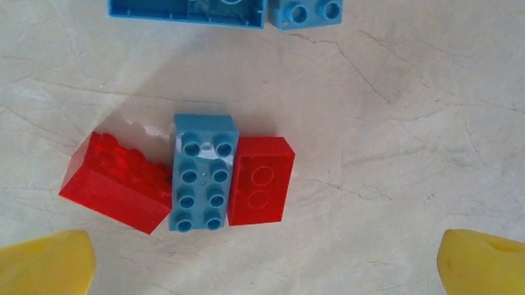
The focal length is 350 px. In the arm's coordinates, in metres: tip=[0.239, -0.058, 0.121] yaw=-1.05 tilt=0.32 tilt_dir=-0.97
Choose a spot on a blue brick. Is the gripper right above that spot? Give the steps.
Blue brick: pixel (200, 173)
Spot straight below the gripper: (200, 105)
Error right in the picture ≈ -0.005 m
Error up in the picture ≈ -0.031 m
Picture right, in the arm's axes = (cos(yaw), sin(yaw)) = (cos(-1.05), sin(-1.05)) = (0.498, -0.867)
Picture up, in the arm's axes = (-sin(yaw), cos(yaw)) = (0.867, 0.498)
Move = error right × picture right + error up × picture up = -0.005 × (0.498, -0.867) + (-0.031) × (0.867, 0.498) = (-0.029, -0.011) m
Goal = tip + move = (0.239, -0.058) + (-0.029, -0.011) = (0.210, -0.069) m
Length of the move = √((-0.029)² + (-0.011)²) = 0.031 m
Lined up (within 0.02 m)? 0.031 ≥ 0.02, so no
